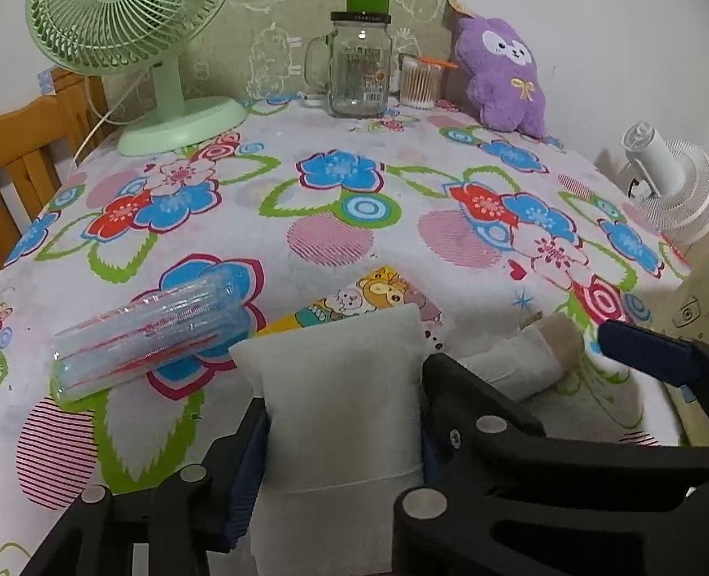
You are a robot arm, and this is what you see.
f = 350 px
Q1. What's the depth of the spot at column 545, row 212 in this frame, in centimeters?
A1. 26.8 centimeters

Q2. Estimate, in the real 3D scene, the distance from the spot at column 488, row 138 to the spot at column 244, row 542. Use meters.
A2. 0.458 meters

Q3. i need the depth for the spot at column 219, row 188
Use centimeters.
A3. 25.8 centimeters

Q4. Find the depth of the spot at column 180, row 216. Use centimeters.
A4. 23.0 centimeters

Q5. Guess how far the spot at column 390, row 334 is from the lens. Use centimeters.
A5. 10.8 centimeters

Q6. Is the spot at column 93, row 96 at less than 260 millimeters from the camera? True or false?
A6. false

